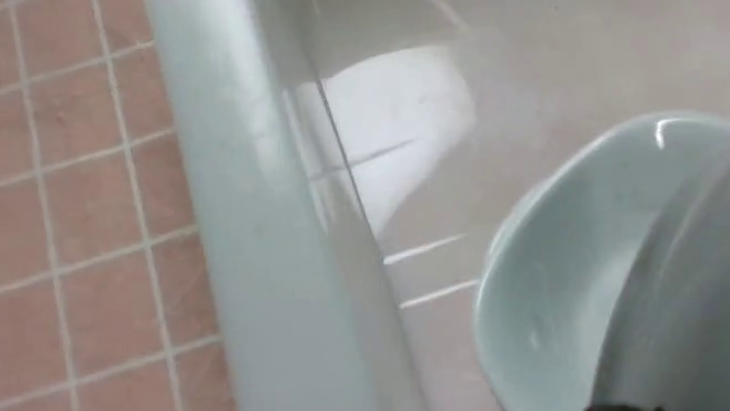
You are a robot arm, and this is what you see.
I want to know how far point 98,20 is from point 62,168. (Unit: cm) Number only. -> 7.4
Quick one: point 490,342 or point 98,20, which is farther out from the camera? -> point 98,20
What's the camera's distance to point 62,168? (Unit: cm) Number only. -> 41.7
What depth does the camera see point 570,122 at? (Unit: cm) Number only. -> 39.3
